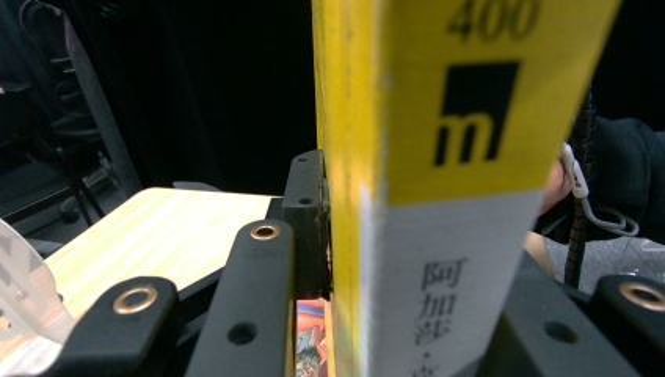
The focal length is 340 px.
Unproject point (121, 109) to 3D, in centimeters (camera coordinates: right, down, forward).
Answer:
(-77.6, -29.2, 124.2)

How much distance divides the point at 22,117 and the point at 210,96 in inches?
25.27

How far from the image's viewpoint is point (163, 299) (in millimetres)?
60

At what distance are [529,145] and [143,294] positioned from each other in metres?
0.065

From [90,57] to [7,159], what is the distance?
0.912 metres

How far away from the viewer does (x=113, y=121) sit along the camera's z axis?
4.042 ft

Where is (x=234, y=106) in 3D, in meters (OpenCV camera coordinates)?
(-0.379, -0.319, 1.311)

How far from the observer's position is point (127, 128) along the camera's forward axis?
4.193ft

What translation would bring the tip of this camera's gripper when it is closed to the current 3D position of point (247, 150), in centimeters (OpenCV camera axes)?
(-36.4, -16.2, 129.6)

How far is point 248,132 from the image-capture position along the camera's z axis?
1.364 m

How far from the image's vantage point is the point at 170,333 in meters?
0.057

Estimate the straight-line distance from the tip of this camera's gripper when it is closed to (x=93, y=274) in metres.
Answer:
0.436

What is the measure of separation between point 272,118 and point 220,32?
1.120 ft

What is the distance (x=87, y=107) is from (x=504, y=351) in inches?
77.23

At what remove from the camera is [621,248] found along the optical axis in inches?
44.03

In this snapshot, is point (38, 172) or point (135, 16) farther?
point (38, 172)

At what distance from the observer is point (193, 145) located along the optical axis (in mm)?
1447

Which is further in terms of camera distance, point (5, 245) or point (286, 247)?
point (5, 245)

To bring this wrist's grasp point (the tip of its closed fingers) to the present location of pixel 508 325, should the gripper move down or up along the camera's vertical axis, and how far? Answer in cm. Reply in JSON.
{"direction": "down", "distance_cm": 1.9}

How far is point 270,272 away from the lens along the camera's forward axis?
63mm

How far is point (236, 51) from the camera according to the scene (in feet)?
3.920

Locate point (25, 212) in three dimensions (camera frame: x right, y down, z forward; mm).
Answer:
(-1109, 87, 1221)

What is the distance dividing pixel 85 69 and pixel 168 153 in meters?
0.431

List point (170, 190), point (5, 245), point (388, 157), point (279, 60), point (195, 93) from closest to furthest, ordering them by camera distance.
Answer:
point (388, 157) → point (5, 245) → point (170, 190) → point (279, 60) → point (195, 93)

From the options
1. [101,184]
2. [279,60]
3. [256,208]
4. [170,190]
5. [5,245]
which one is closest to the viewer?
[5,245]

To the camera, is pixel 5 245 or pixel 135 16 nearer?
pixel 5 245

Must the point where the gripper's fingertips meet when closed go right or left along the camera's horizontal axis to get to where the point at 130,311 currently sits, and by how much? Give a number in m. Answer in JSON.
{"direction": "left", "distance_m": 0.044}
